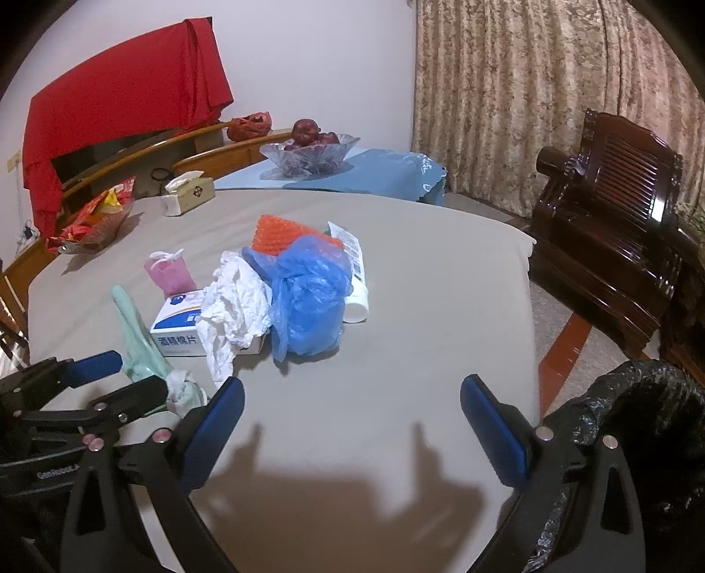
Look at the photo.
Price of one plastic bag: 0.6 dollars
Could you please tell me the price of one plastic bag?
0.6 dollars

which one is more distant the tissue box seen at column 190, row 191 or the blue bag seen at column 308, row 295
The tissue box

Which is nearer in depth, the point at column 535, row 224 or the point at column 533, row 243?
The point at column 533, row 243

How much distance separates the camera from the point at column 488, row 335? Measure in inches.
About 8.6 inches

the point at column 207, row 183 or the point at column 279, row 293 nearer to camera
The point at column 279, row 293

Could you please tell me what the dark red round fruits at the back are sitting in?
A clear glass bowl

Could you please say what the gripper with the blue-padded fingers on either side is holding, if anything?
Nothing, it is empty

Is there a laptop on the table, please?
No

